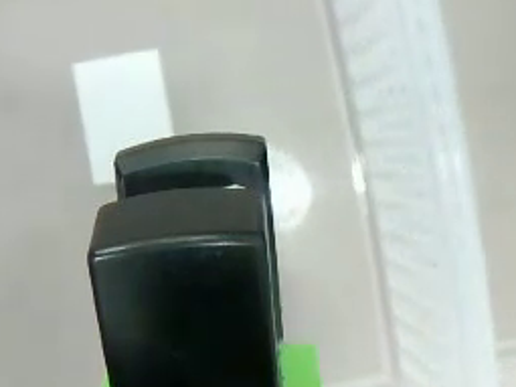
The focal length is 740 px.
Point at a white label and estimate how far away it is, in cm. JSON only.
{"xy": [124, 106], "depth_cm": 29.5}
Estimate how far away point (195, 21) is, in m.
0.293
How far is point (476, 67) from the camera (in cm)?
28.8
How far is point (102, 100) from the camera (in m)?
0.296
